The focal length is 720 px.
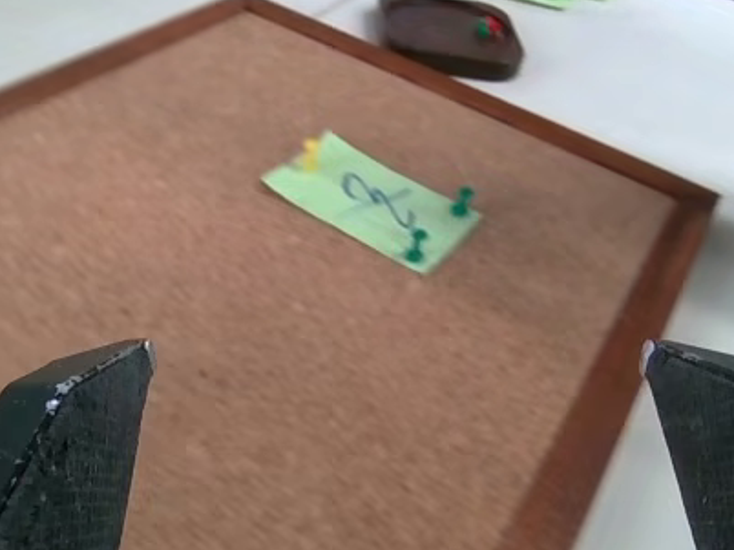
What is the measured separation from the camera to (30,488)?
0.06m

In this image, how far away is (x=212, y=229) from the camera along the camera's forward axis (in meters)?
0.27

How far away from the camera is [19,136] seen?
0.972ft

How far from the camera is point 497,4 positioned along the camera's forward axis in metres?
0.53

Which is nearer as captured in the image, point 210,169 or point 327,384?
point 327,384

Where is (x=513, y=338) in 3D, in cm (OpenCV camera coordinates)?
(5.3, 2.3, 26.0)

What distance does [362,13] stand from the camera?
0.47 m

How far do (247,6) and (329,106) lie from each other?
0.12 meters

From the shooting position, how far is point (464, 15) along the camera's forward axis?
482 mm

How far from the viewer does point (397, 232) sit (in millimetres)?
293

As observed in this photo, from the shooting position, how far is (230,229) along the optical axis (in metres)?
0.28

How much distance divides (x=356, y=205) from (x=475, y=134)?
96 mm

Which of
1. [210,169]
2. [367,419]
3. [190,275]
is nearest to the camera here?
[367,419]

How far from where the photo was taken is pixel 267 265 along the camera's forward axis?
26.5cm

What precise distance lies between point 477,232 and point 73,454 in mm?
245

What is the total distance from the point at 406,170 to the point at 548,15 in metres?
0.27

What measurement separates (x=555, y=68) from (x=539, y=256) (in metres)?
0.21

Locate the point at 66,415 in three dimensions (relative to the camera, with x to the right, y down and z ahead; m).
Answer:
(-0.031, 0.015, 0.073)

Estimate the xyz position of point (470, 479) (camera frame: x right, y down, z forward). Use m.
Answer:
(0.031, 0.061, 0.212)

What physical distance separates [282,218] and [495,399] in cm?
11.1

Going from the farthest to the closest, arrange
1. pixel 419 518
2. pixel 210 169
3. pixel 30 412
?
pixel 210 169 > pixel 419 518 > pixel 30 412

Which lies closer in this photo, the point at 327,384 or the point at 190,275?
the point at 327,384

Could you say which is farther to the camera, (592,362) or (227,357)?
(592,362)
